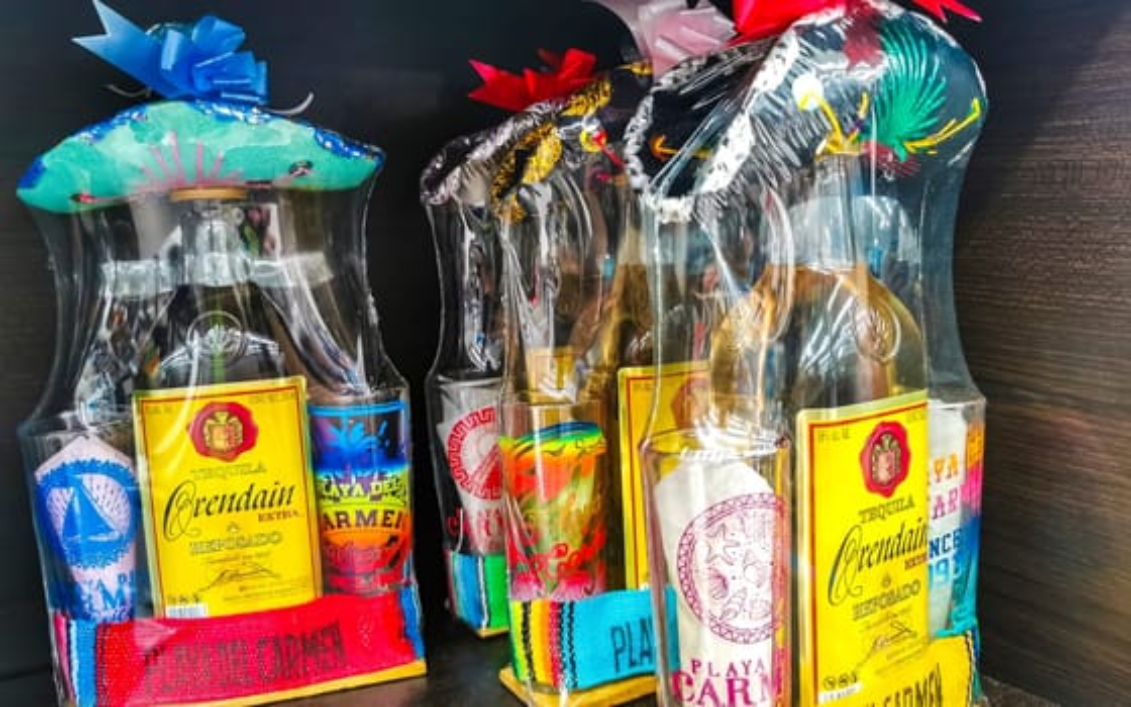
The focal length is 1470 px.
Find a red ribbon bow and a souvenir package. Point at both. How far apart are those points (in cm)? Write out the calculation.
Red ribbon bow: at (534, 81), depth ≈ 77.8 cm
Souvenir package: at (469, 364), depth ≈ 80.2 cm
Offset across the image ≈ 15.4 cm
Depth offset = 80.2 − 77.8 = 2.4 cm
Total distance = √(offset across the image² + depth offset²) = √(15.4² + 2.4²) = 15.6 cm
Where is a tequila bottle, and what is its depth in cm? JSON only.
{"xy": [223, 427], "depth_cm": 70.8}
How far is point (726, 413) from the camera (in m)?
0.622
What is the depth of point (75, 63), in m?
0.758
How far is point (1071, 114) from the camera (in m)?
0.662
